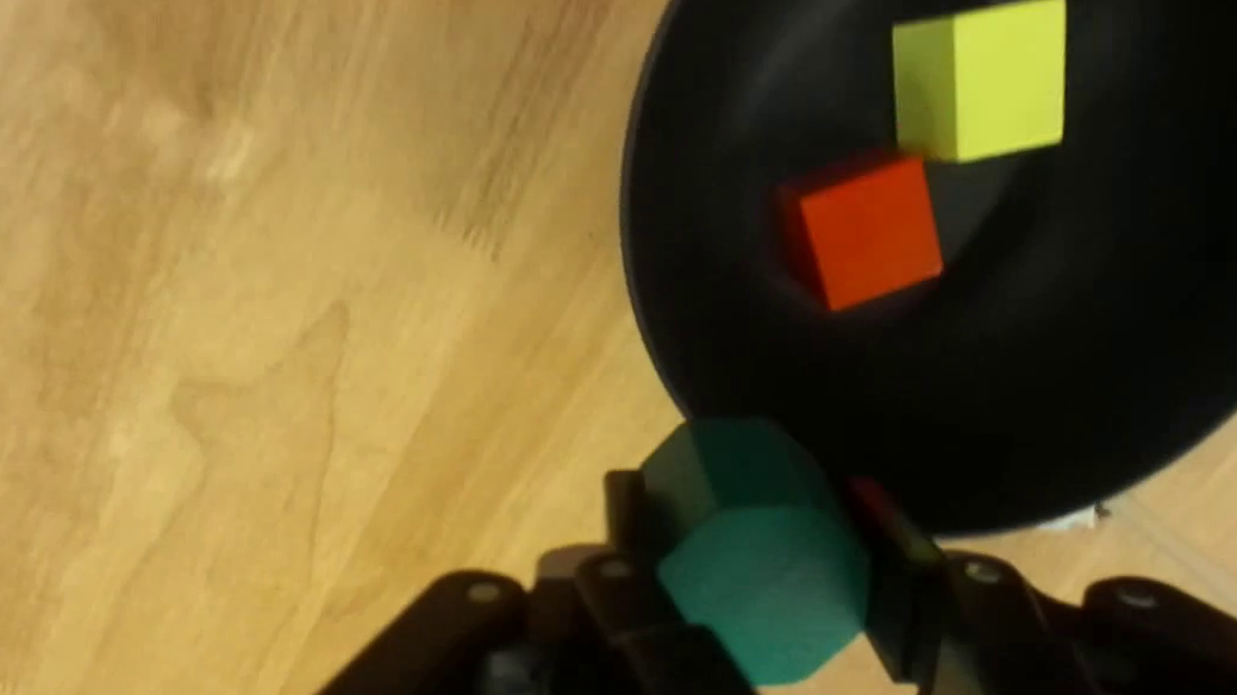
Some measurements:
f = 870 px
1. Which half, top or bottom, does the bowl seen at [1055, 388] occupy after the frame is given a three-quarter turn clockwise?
top
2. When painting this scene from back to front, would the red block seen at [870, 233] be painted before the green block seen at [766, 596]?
yes
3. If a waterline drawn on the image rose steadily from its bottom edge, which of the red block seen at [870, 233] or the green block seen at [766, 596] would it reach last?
the red block
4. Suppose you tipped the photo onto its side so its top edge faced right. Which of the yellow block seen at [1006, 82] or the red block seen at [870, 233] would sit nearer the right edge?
the yellow block
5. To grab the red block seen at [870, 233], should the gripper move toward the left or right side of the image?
right
